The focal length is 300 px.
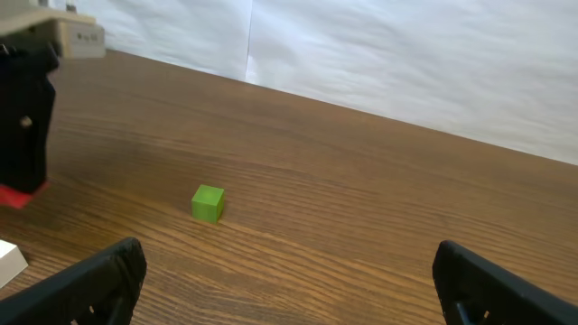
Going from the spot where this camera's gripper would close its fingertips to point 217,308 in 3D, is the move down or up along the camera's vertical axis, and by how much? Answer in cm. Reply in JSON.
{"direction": "down", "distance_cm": 8.5}

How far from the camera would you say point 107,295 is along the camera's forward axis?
8.0 centimetres

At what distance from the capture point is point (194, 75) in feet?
2.040

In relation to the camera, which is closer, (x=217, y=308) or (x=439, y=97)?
(x=217, y=308)

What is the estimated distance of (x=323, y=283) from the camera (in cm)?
27.4

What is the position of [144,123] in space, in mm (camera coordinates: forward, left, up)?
(445, 217, 64)

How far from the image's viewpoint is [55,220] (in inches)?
11.03

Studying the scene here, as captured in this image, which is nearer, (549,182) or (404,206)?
(404,206)

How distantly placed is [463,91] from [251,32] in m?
0.423

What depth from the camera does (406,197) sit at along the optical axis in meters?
0.404

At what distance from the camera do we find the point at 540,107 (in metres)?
0.537

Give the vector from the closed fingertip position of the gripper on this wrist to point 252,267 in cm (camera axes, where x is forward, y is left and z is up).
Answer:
(17.5, 3.3, -6.5)

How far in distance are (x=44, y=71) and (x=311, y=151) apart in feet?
1.105

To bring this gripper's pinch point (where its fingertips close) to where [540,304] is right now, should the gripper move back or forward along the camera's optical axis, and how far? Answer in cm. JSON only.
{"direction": "back", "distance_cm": 3.8}

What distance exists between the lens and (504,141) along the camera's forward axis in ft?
1.917

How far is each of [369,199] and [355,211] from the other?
0.121 ft

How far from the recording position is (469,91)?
551 millimetres

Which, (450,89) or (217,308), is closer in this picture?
(217,308)

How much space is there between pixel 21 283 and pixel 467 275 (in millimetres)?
303

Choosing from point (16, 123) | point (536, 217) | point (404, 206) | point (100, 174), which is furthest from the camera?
point (536, 217)

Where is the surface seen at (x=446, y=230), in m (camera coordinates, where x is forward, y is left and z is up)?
(0.362, -0.196, -0.080)

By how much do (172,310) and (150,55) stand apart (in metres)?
0.606

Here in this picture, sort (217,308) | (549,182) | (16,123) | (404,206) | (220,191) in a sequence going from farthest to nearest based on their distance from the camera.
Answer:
1. (549,182)
2. (404,206)
3. (220,191)
4. (217,308)
5. (16,123)

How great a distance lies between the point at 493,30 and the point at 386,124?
0.228 metres

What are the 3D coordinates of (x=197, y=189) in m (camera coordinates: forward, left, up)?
(0.351, 0.107, -0.028)

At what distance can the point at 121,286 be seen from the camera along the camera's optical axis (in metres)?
0.086

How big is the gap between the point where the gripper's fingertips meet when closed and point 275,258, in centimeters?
19.8
